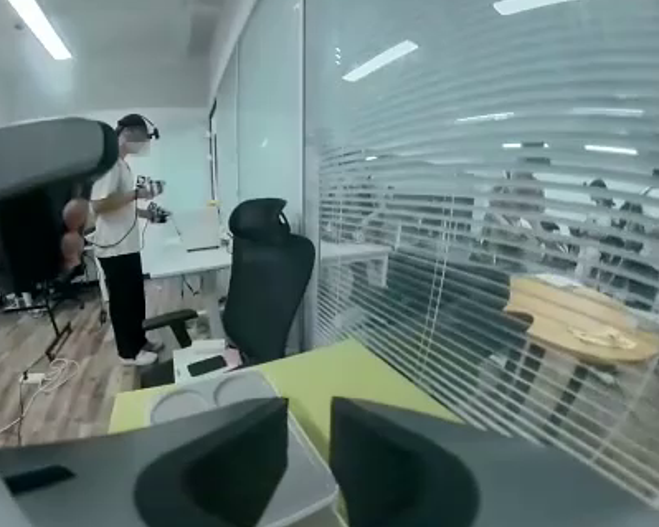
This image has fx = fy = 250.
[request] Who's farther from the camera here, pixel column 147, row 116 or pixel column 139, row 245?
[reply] pixel column 147, row 116
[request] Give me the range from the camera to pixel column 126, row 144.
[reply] around 118 centimeters
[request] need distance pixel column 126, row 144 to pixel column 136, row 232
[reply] around 56 centimeters
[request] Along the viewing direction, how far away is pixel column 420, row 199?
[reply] around 48 centimeters
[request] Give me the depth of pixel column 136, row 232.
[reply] around 131 centimeters
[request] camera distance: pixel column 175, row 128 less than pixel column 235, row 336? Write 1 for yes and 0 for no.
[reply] 0
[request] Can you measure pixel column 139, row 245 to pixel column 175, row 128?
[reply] around 246 centimeters
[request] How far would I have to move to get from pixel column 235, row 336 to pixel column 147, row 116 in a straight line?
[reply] around 345 centimeters
